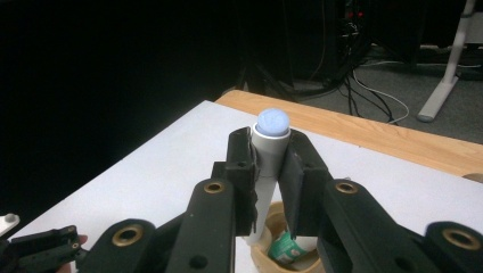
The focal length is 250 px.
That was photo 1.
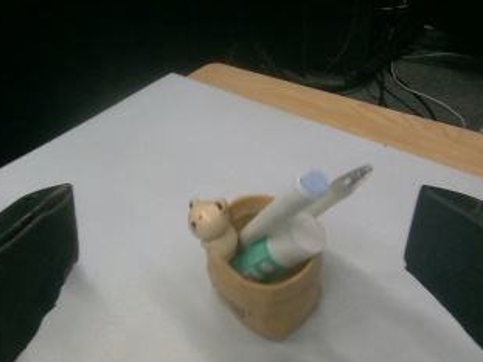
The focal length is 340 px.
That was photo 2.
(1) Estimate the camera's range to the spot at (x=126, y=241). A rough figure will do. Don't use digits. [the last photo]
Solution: three hundred thirty millimetres
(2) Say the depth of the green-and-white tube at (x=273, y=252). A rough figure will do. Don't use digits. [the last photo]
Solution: two hundred eleven millimetres
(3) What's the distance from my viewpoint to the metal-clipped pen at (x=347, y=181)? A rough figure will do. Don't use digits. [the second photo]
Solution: one hundred ninety millimetres
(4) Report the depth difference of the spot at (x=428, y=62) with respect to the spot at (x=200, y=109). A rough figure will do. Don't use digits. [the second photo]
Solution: one thousand two hundred forty-three millimetres
